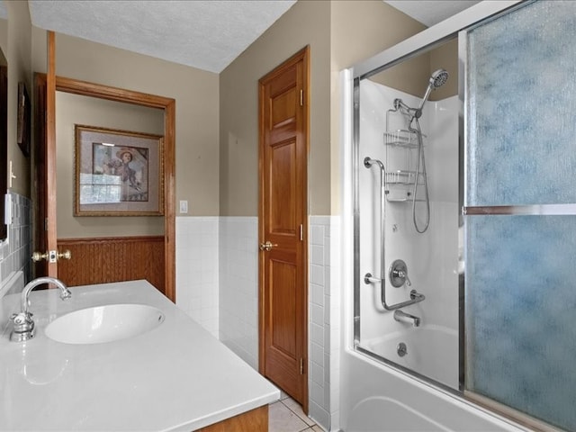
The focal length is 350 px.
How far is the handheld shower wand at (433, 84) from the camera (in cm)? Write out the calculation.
Edges: (446, 71), (414, 116)
Real span: about 31.7 cm
Span in pixels = sqrt((446 - 414)^2 + (116 - 71)^2) = 55 px
Distance from the camera = focal length * real span / span in pixels = 350 * 31.7 / 55 = 201.7 cm
